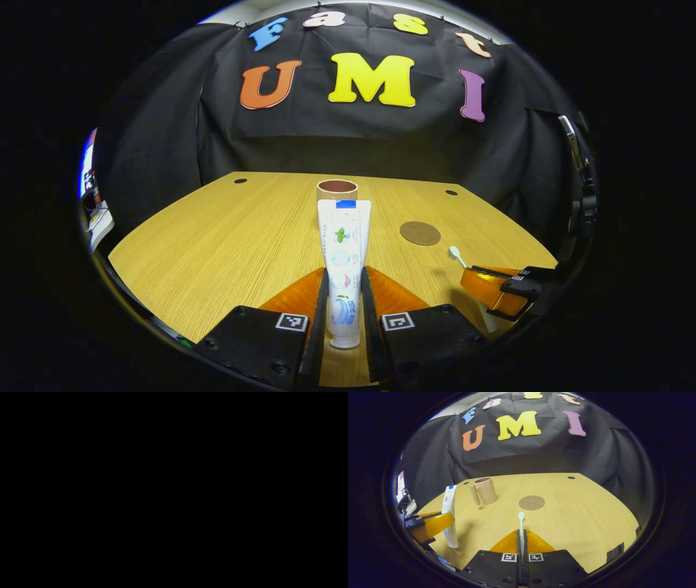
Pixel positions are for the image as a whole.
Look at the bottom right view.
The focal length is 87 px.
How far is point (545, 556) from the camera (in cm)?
6.0
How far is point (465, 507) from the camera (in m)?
0.313
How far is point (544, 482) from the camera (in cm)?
50.8
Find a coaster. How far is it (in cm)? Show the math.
Location: (532, 502)
Endpoints: (518, 503), (544, 503)
Size in pixels = 544 − 518 = 26 px
Real size ≈ 9.7 cm
Depth = focal length × real size / size in pixels = 87 × 9.7 / 26 = 32.5 cm
